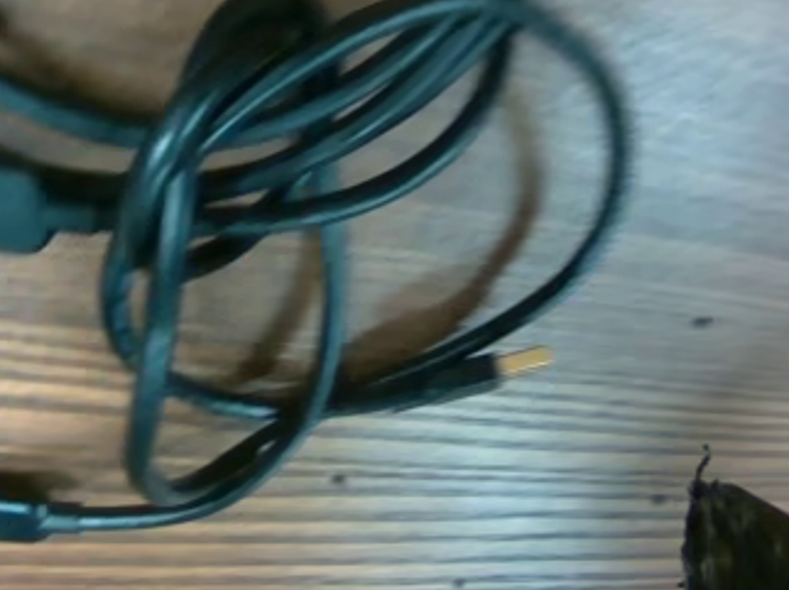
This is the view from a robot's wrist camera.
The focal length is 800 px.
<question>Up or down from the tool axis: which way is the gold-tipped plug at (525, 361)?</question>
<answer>down</answer>
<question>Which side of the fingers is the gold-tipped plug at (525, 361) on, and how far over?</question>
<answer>0.056 metres right</answer>
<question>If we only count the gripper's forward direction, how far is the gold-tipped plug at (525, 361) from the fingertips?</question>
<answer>0.108 metres</answer>
